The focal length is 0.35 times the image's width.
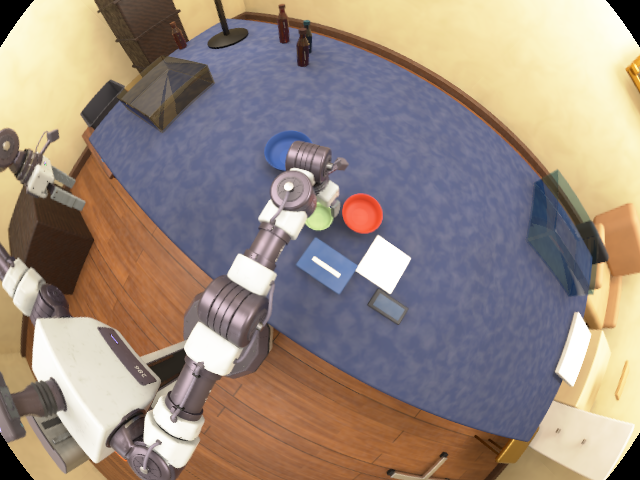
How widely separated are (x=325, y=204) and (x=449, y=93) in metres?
2.441

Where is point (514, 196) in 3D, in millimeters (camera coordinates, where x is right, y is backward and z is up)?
(878, -735, 196)

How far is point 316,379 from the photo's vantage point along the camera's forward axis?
4.082ft

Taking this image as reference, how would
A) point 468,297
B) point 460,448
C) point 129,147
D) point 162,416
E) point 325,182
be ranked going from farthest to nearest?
point 460,448
point 129,147
point 468,297
point 325,182
point 162,416

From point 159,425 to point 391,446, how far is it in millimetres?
1750

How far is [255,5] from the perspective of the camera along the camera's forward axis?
189.4cm

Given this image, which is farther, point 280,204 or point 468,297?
point 468,297

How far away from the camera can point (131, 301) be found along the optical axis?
50.15 inches

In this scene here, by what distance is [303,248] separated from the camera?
0.655 meters

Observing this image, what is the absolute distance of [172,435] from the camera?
0.207 meters

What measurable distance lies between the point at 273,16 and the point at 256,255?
3512 mm

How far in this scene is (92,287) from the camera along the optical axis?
1261mm

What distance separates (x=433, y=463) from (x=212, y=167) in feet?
8.536

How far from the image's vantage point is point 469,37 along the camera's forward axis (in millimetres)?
1165

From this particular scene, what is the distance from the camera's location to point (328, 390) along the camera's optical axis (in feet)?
4.035

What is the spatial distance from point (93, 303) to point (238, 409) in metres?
1.600

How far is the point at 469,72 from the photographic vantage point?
151.4 centimetres

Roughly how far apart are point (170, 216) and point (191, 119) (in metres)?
0.435

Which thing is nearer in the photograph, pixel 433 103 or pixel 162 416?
pixel 162 416

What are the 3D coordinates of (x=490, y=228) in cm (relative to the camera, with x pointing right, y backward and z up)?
(65.9, -69.6, 4.4)

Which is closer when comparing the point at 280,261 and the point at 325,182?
the point at 325,182

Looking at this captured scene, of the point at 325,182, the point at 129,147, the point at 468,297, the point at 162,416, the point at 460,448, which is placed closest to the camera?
the point at 162,416

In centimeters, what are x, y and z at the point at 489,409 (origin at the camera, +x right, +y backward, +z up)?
(69.6, -54.5, -69.6)
